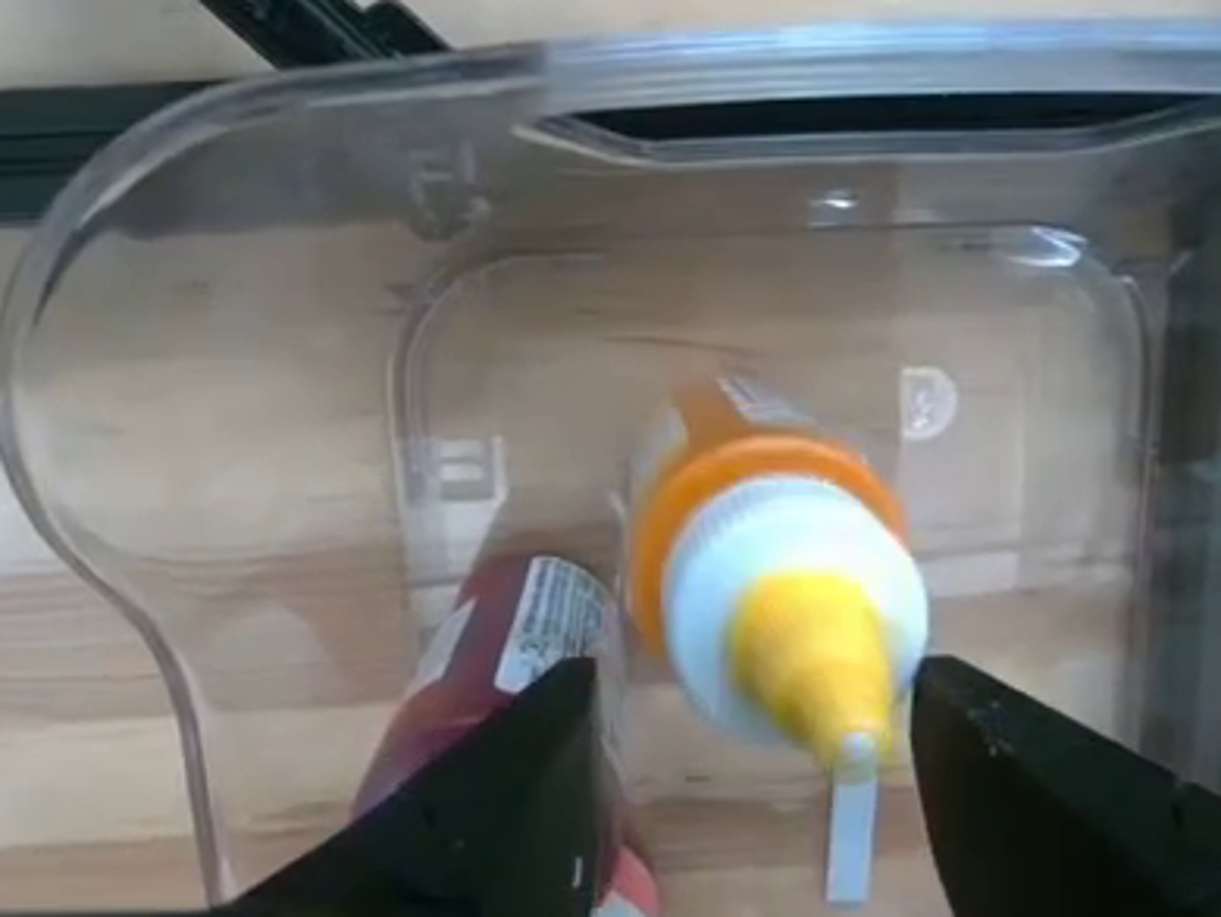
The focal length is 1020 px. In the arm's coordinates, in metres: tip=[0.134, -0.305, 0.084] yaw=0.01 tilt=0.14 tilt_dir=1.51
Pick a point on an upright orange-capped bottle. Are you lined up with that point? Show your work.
Upright orange-capped bottle: at (774, 596)
Where the gripper would land: (777, 694)
Error right in the image ~ -0.001 m
Error up in the image ~ 0.013 m
Image right, in the arm's axes = (cos(yaw), sin(yaw)) = (cos(0.01), sin(0.01)) = (1.000, 0.010)
Image up, in the arm's axes = (-sin(yaw), cos(yaw)) = (-0.010, 1.000)
Move = error right * image right + error up * image up = -0.001 * (1.000, 0.010) + 0.013 * (-0.010, 1.000) = (-0.001, 0.013) m
Goal = tip + move = (0.134, -0.305) + (-0.001, 0.013) = (0.133, -0.292) m
Length of the move = sqrt((-0.001)**2 + 0.013**2) = 0.013 m
Lined up (within 0.02 m)? 0.013 < 0.02, so yes
